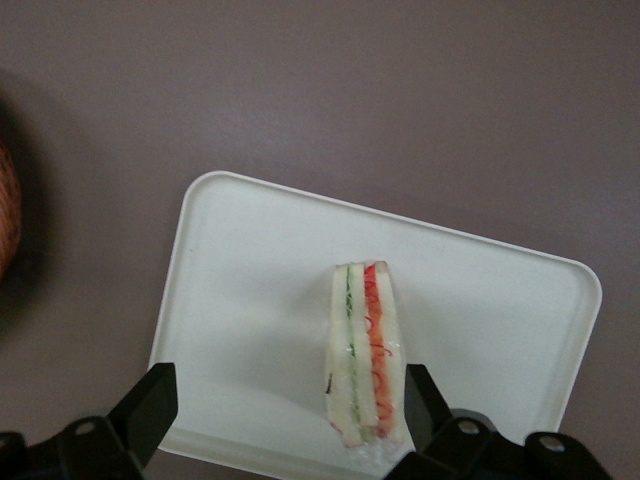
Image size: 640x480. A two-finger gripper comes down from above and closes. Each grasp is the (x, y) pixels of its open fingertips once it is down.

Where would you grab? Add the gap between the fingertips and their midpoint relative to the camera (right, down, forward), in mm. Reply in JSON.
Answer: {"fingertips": [[314, 350], [410, 352]], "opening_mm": 74, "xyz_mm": [31, 82, 298]}

